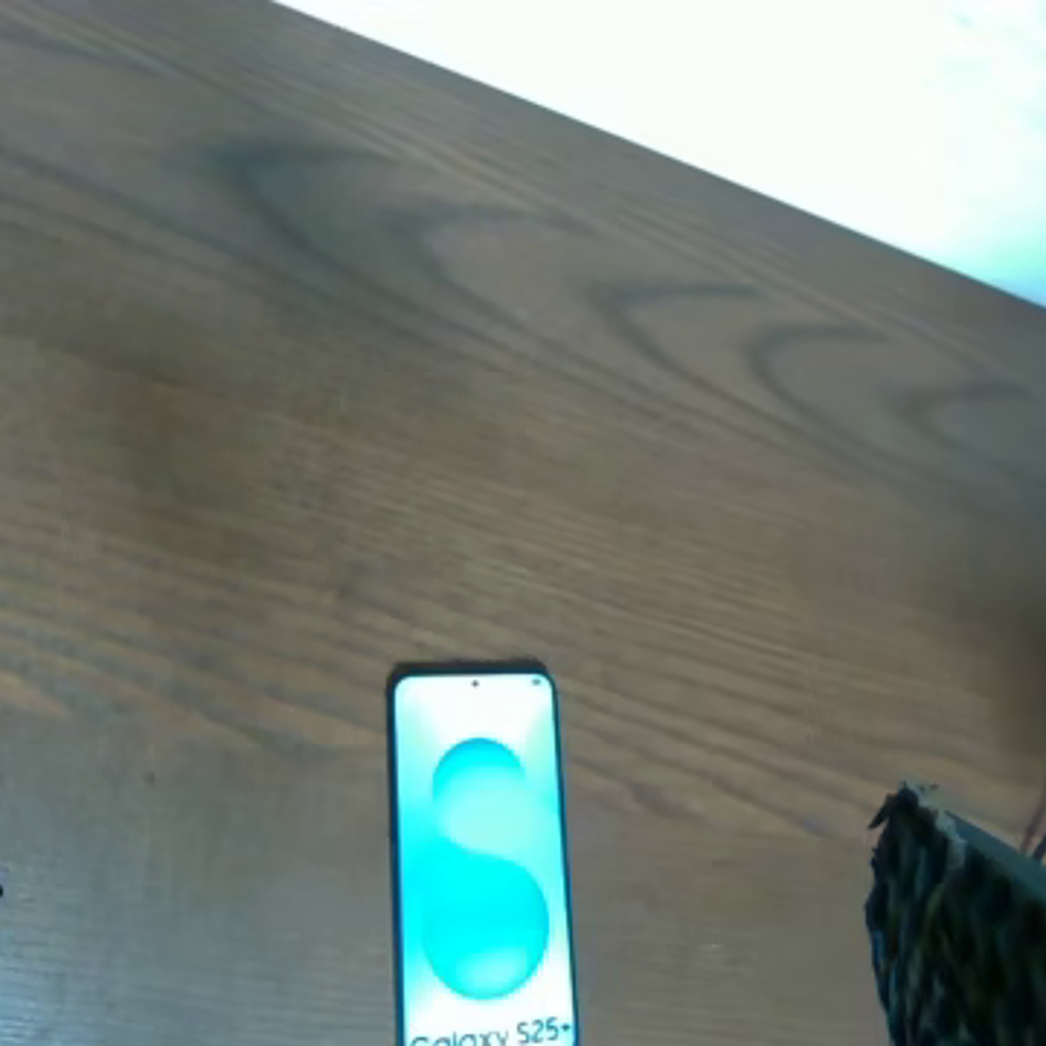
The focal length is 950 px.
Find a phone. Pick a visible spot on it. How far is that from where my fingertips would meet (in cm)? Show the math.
Where the fingertips would meet: pixel (431, 858), depth ≈ 9.5 cm
Phone: pixel (475, 713), depth ≈ 39.8 cm
Ahead = object depth − fingertip depth = 39.8 − 9.5 = 30.3 cm
Right of the fingertips ≈ 1.5 cm
Down from the fingertips ≈ 4.6 cm
Straight-line distance = √(ahead² + right² + down²) = √(30.3² + 1.5² + 4.6²) = 30.7 cm
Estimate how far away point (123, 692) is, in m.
0.361
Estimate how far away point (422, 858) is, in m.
0.377
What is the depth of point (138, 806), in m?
0.353
